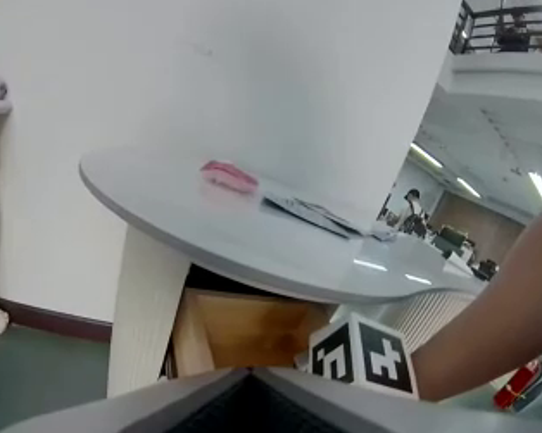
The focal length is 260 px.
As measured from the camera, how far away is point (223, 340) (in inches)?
14.71

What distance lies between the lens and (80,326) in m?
0.752

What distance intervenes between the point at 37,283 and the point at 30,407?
402 millimetres

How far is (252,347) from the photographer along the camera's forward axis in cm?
39.7

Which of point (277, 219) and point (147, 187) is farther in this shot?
point (277, 219)

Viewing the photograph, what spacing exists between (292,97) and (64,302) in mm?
1002

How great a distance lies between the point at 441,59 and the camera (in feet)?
2.770

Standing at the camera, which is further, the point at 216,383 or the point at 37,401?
the point at 37,401

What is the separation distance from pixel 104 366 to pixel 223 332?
0.712 metres

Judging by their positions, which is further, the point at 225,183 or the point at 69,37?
the point at 69,37

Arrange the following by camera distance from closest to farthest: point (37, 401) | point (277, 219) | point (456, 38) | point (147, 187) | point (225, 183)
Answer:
point (147, 187) < point (277, 219) < point (225, 183) < point (37, 401) < point (456, 38)

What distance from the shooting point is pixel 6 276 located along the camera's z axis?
609mm

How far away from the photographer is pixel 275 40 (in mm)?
659

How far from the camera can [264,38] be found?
25.57 inches

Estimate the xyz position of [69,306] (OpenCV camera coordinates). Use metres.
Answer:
(-0.699, 0.302, 0.724)

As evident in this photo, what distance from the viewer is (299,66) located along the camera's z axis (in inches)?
27.78

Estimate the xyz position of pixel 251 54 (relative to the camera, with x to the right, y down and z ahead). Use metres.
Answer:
(-0.047, -0.439, 0.654)

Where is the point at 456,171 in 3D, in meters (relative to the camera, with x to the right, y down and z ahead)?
(4.269, -1.105, 5.425)

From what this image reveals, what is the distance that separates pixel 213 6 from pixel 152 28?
0.538ft

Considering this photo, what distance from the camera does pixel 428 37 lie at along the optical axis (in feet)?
2.613

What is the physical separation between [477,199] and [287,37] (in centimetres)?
791.2

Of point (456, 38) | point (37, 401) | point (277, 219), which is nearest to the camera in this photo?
point (277, 219)

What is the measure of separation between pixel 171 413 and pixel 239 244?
14.5cm
